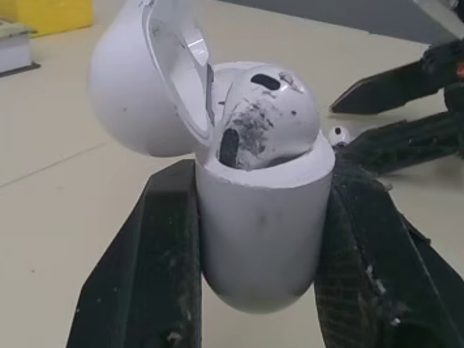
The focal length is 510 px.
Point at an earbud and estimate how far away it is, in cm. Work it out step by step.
Location: (270, 114)
Endpoints: (265, 167), (278, 67)
Size in the image = sqrt((278 - 265)**2 + (167 - 67)**2) = 101 px
Real size ~ 1.5 cm
Distance = focal length * real size / size in the image = 510 * 1.5 / 101 = 7.6 cm
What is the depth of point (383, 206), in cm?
7.3
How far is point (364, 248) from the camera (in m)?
0.065
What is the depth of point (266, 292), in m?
0.077
